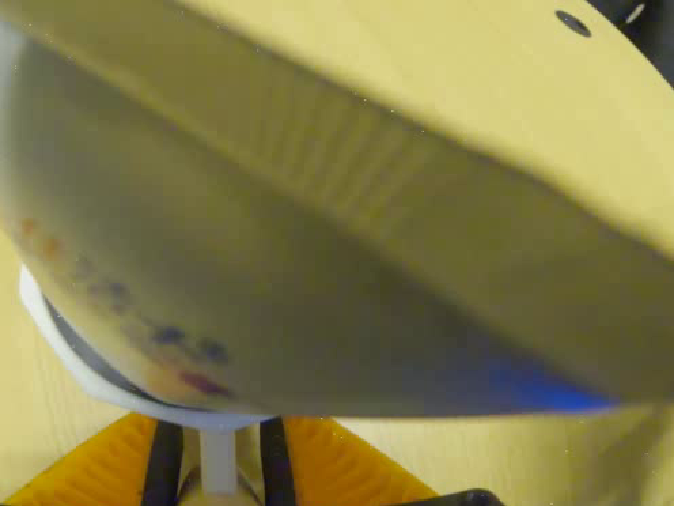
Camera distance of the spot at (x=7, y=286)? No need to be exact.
Approx. 17 cm
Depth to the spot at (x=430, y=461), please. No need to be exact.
Approx. 19 cm
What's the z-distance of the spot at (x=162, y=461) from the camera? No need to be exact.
Approx. 10 cm
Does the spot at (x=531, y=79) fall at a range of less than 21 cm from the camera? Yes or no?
No
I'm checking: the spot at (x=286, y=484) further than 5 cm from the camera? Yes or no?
Yes
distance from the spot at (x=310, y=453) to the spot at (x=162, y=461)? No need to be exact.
Approx. 4 cm
